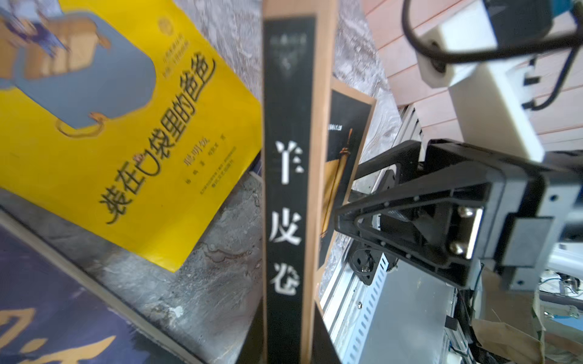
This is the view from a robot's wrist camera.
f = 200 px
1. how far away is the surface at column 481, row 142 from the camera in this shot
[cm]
13.4
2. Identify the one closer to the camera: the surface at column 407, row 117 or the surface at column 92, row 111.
surface at column 92, row 111
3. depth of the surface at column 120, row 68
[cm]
12.7
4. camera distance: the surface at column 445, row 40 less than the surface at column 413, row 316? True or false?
True
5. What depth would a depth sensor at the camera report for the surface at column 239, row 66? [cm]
19.9
